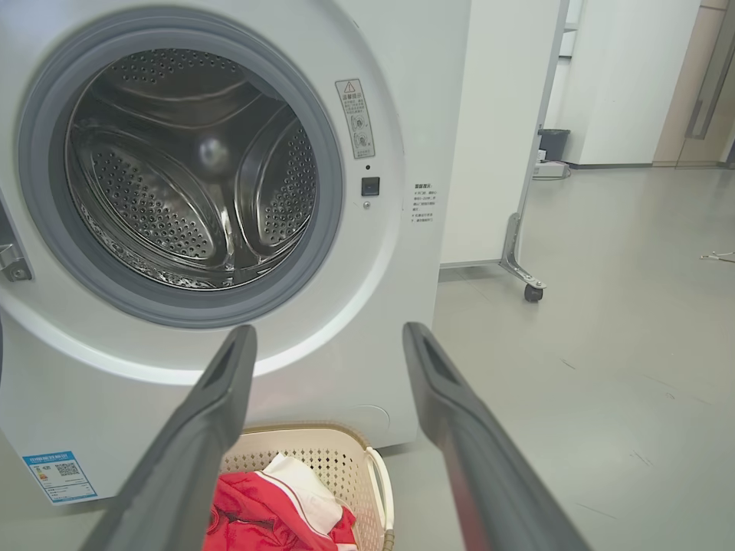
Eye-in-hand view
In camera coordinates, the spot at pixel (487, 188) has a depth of one hundred twelve centimetres.
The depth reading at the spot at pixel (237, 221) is forty-five centimetres.
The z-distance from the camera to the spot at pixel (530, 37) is ninety-five centimetres.
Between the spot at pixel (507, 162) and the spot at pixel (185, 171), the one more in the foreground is the spot at pixel (185, 171).
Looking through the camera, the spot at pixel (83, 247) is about thirty-seven centimetres away.
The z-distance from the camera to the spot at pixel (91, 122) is thirty-seven centimetres.
